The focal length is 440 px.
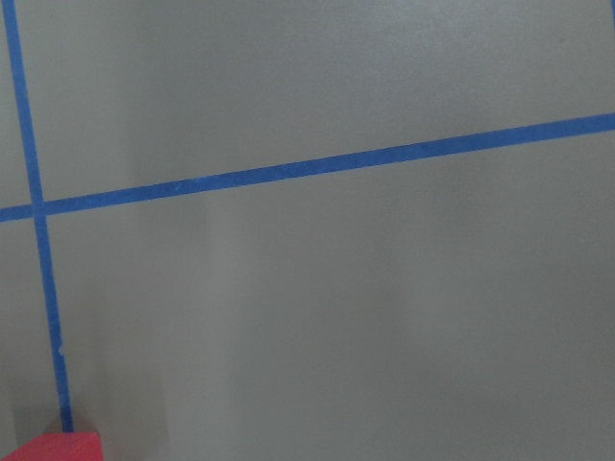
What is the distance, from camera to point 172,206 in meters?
0.306

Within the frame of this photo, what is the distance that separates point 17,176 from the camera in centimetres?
32.5

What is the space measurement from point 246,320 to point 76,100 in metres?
0.198

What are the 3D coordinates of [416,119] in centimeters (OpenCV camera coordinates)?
(6.8, -6.8, 27.7)

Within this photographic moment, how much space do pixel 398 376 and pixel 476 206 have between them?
11.8cm

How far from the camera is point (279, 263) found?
0.295 metres

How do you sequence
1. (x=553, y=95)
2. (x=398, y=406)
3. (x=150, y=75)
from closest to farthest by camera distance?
(x=553, y=95), (x=398, y=406), (x=150, y=75)

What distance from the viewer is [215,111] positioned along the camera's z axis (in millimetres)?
299

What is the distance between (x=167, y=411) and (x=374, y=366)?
14.9cm

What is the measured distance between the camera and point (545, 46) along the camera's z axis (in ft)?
0.864

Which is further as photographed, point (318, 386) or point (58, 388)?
point (58, 388)

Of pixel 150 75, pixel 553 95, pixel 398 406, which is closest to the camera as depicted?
pixel 553 95

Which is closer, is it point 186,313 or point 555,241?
point 555,241

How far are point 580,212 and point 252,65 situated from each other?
8.83 inches

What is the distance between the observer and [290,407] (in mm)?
297

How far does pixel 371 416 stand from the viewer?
0.944 feet

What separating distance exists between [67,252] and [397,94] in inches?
10.02

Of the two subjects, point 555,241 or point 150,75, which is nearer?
point 555,241

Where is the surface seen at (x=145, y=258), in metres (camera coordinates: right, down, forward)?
(-0.113, 0.021, 0.310)

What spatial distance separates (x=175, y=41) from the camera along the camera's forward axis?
30.2 cm

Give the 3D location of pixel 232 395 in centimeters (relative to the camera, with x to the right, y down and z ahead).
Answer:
(-5.2, 11.4, 30.3)

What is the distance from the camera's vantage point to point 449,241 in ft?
0.907

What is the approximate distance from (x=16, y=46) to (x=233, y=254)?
0.729ft
